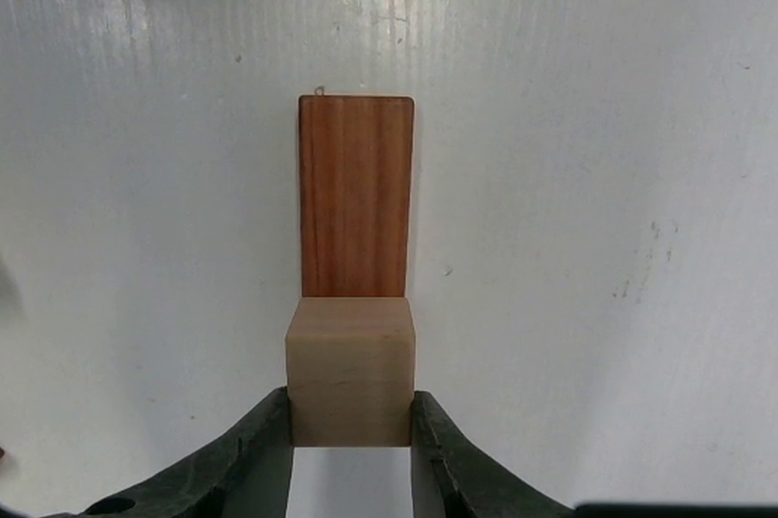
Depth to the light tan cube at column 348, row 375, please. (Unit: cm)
Relative to the camera, the light tan cube at column 348, row 375 sits at a depth of 13.2 cm.
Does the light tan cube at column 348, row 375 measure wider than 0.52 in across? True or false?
True
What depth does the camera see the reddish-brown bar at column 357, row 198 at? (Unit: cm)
The distance from the camera to the reddish-brown bar at column 357, row 198 is 15.2 cm.
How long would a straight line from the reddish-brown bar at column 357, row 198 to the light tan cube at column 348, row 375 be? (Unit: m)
A string stretched from the reddish-brown bar at column 357, row 198 to the light tan cube at column 348, row 375 would measure 0.050 m.
